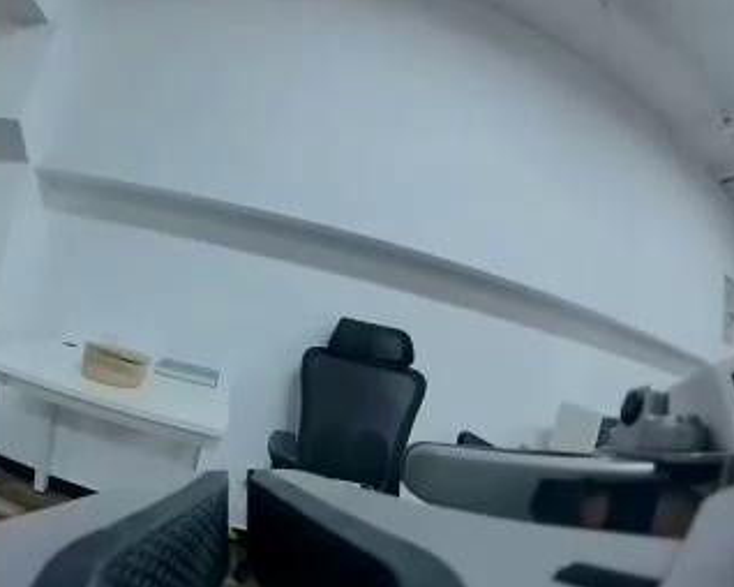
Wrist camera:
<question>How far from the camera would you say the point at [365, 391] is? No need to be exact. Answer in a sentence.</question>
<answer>The distance from the camera to the point at [365, 391] is 139 centimeters.</answer>
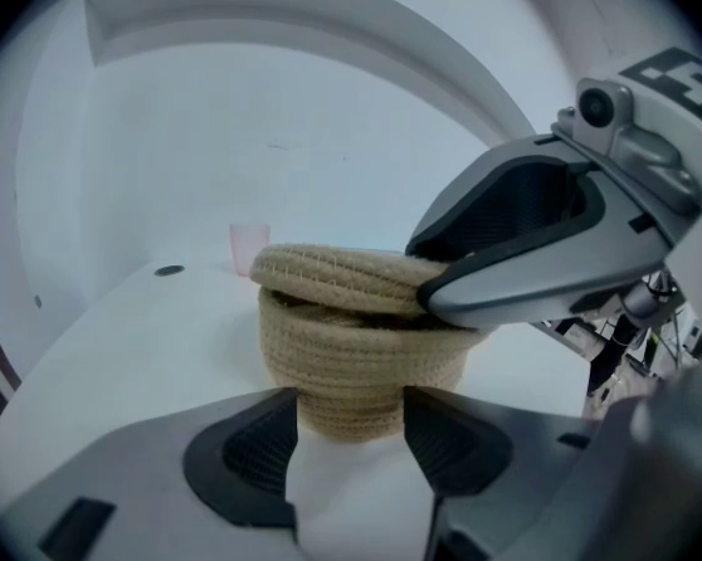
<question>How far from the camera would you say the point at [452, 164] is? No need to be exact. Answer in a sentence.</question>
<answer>The distance from the camera to the point at [452, 164] is 60 centimeters.</answer>
